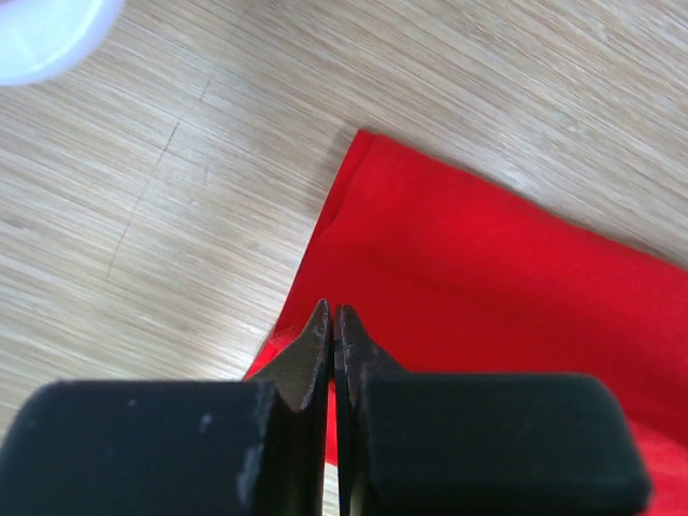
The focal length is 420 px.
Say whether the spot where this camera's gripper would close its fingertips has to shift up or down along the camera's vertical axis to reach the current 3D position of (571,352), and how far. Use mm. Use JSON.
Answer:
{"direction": "down", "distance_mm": 32}

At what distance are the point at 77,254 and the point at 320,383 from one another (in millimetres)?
199

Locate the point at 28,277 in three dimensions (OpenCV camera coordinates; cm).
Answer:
(-17.7, 1.0, 23.3)

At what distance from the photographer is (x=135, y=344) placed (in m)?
0.252

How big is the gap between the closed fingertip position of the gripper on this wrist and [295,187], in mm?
79

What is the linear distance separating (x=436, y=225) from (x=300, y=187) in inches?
2.69

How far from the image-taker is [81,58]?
18.1 centimetres

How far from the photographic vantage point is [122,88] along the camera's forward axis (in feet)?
0.611

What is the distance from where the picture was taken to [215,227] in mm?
215

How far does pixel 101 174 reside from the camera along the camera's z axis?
20.5cm

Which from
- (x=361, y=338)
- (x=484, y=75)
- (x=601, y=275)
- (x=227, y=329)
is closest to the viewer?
(x=361, y=338)

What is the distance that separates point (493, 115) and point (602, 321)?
0.412ft

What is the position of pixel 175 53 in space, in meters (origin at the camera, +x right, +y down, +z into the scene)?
(-0.072, -0.089, 0.179)

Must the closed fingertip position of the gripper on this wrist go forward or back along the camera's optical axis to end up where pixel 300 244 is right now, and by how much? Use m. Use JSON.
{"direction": "forward", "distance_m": 0.068}

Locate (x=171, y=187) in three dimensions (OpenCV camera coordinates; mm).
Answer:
(-85, -36, 206)

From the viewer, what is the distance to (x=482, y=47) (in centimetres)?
17.4

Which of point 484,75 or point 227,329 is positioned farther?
point 227,329

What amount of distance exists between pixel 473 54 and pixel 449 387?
0.177m

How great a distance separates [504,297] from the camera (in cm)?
21.9

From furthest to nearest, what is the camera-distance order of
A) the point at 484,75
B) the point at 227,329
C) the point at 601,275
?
the point at 227,329
the point at 601,275
the point at 484,75

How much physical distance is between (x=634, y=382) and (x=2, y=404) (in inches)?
15.57

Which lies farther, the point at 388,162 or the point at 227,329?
the point at 227,329

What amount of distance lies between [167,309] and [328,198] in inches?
4.53

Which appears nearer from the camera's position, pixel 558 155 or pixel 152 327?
pixel 558 155

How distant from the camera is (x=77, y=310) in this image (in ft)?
0.795

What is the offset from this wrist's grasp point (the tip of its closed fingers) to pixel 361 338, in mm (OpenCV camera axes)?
(8, 2, -40)

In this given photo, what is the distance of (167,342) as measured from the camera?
0.250 meters
